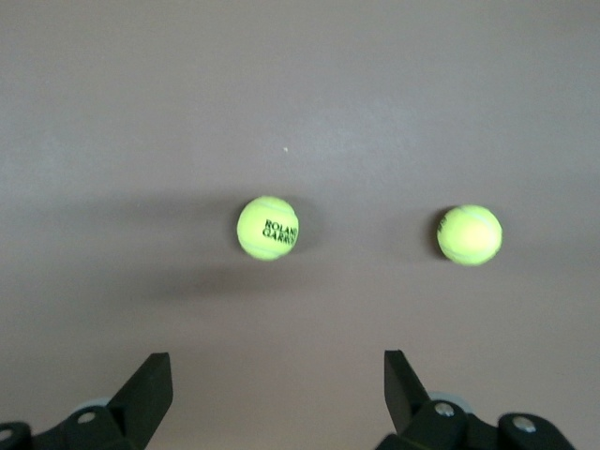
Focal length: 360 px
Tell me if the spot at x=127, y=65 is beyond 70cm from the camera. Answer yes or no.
no

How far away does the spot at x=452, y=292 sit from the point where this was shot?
0.453m

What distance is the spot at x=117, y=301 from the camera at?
0.435m

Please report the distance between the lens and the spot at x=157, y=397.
0.135m

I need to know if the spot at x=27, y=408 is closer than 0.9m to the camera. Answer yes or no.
yes

